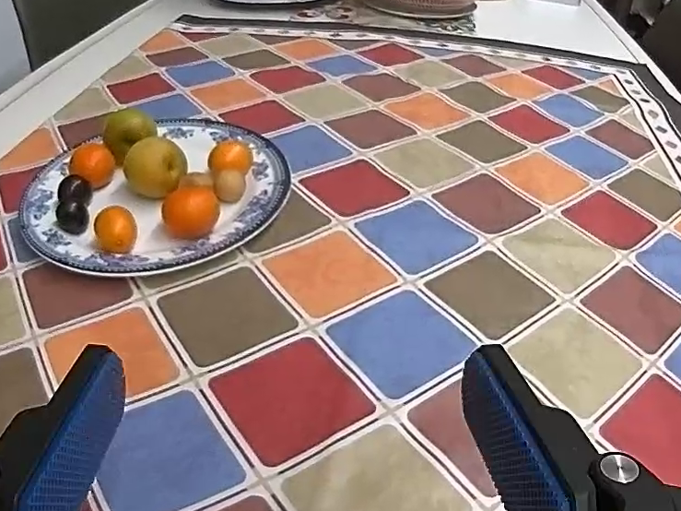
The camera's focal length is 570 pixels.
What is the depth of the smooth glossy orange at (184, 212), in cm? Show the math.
Physical size ≈ 4.0 cm
Opposite edges: (161, 212), (219, 212)
Apparent size = 219 − 161 = 58 px
Depth = focal length × physical size ÷ apparent size = 570 × 4.0 ÷ 58 = 39.3 cm
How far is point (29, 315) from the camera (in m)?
0.333
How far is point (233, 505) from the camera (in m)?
0.234
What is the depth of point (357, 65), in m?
0.670
